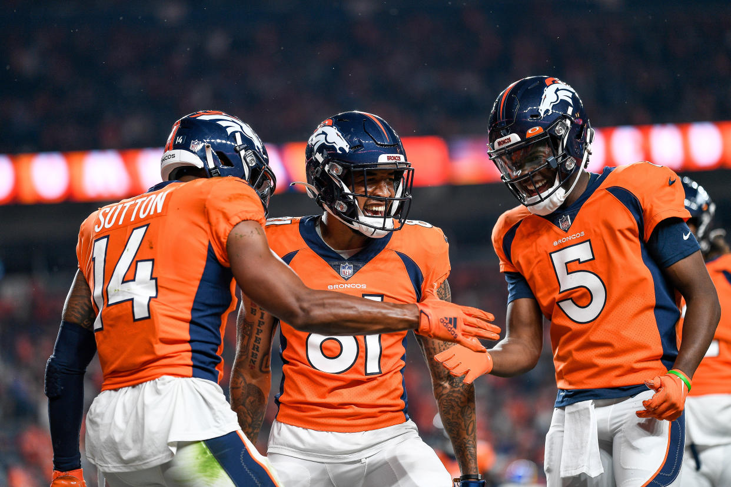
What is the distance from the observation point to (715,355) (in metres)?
9.00

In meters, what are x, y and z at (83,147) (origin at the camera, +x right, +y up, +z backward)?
(-6.03, 2.06, -31.12)

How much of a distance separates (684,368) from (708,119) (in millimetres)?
27126

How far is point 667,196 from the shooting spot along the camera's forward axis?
6.09 m

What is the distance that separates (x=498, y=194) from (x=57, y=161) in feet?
30.0

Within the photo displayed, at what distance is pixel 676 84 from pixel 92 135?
13475 millimetres

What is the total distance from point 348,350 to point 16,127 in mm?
26580

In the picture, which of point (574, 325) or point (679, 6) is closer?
point (574, 325)

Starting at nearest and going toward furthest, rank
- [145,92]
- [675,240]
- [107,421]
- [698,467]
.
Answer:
1. [107,421]
2. [675,240]
3. [698,467]
4. [145,92]

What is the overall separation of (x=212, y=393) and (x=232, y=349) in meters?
22.5

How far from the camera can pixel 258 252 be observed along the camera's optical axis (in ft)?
16.4

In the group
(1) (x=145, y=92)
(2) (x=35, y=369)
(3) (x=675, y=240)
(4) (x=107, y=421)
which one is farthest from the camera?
(1) (x=145, y=92)

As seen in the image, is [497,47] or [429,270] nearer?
[429,270]

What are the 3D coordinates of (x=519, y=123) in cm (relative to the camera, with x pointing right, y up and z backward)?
(69, 54, -648)

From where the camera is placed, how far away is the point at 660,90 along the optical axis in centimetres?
3384

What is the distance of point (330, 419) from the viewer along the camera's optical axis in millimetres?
5953

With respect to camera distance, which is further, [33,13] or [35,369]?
[33,13]

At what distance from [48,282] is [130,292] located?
27.4 metres

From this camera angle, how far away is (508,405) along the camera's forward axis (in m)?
26.6

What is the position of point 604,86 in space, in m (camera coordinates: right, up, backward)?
(5.64, 3.70, -34.25)

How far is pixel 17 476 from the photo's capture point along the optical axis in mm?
20953

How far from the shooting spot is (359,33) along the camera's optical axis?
38.2 m

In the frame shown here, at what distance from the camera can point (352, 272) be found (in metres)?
6.36
